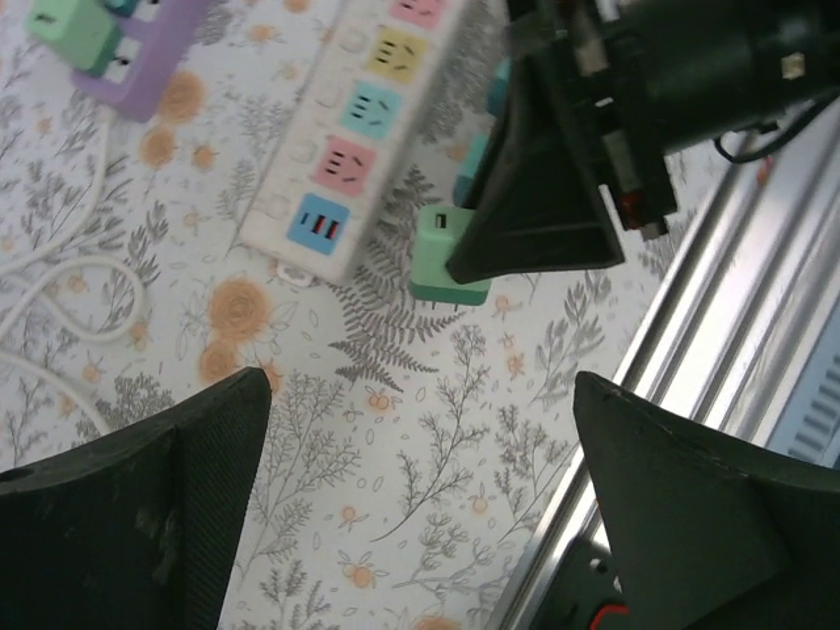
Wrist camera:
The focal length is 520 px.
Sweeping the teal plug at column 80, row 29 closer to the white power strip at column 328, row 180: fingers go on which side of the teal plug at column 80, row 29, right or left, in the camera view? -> left
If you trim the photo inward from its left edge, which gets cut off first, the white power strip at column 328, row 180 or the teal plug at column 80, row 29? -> the teal plug
